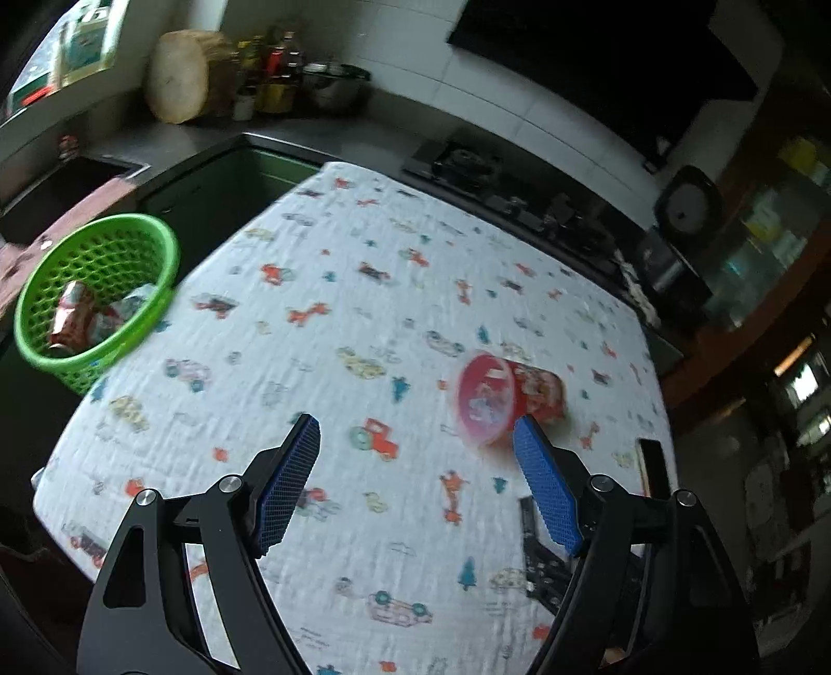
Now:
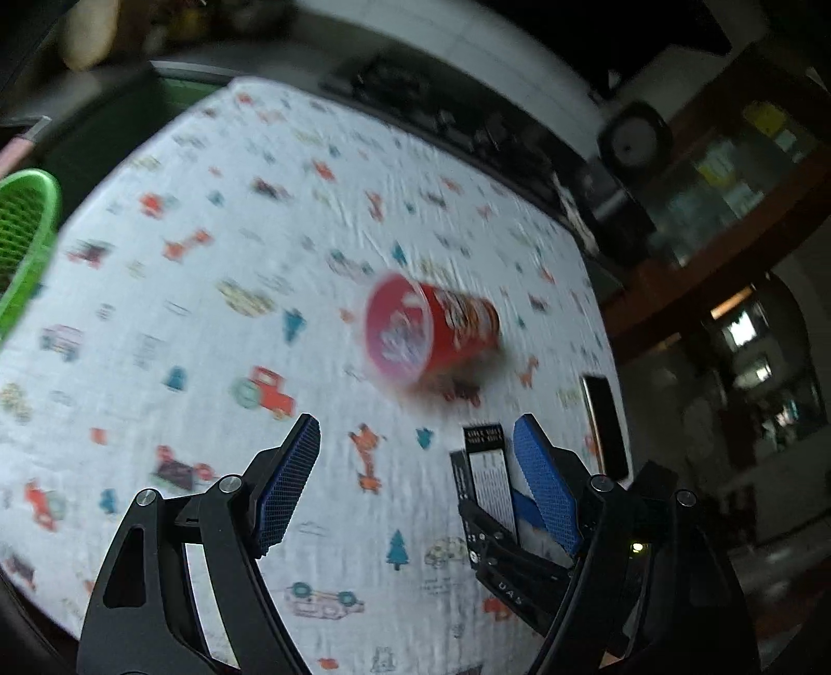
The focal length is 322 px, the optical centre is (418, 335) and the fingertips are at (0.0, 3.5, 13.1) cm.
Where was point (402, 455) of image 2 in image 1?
[480, 497]
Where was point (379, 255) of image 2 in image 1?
[468, 335]
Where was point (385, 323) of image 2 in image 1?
[473, 392]
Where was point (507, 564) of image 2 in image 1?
[557, 584]
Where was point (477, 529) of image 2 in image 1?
[536, 560]
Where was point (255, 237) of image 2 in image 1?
[364, 313]
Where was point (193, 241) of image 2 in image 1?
[312, 310]
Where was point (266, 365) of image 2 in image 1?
[376, 418]
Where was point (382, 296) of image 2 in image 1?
[471, 371]
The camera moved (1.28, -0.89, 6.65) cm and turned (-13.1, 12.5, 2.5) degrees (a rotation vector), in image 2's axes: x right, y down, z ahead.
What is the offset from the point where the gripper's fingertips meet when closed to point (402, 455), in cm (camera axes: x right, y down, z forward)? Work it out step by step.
In image 1: (480, 497)
Lens distortion: too large to triangulate
Depth by eye: about 23.9 cm
Right of the camera: about -1.2 cm
Down from the camera: about 9.4 cm
Offset = (right, down, depth) - fingertips = (-1.2, 9.4, 23.9) - (0.0, 3.5, 13.1) = (-1.2, 5.9, 10.8) cm
Between the fingers? no
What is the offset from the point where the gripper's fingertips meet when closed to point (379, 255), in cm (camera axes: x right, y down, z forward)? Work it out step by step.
In image 1: (468, 335)
Lens distortion: small
With the camera's turn undone = (468, 335) rotated by (13.1, -12.5, -2.5) degrees = (396, 259)
Shift in x = 396 - 379 = 17 px
Pixels from centre = 396 - 418 = -22 px
Depth = (focal length * move right - pixels from centre * move ahead) / shift = (322 * 1.28 - (-22) * 6.65) / 17 = (412.16 - (-146.3)) / 17 = 558.46 / 17 = 32.9 cm
Right of the camera: about -4.0 cm
Down from the camera: about -8.4 cm
Offset = (right, down, depth) - fingertips = (-4.0, -8.4, 32.9) - (0.0, 3.5, 13.1) = (-4.0, -11.9, 19.8) cm
Between the fingers? no
